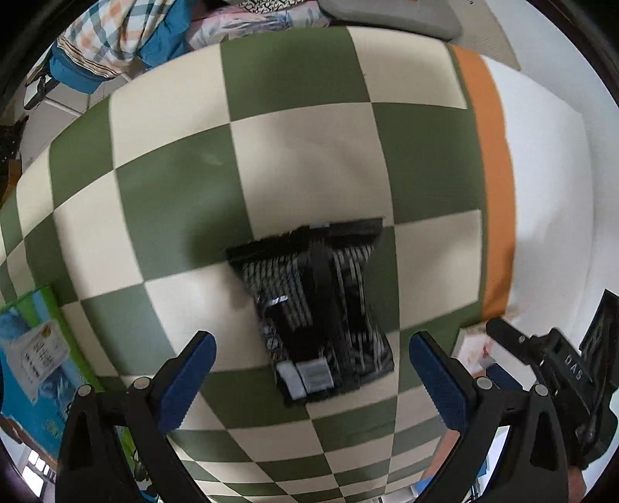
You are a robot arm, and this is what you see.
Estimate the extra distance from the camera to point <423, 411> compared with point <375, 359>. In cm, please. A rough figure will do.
5cm
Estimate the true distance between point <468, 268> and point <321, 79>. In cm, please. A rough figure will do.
16cm
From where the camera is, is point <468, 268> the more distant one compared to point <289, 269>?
Yes
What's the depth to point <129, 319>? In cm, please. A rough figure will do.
12cm
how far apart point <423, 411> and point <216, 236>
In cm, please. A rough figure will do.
24cm
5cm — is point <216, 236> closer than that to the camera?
No
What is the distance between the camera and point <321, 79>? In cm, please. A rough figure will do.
10cm
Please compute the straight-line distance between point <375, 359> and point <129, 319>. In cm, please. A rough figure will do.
17cm
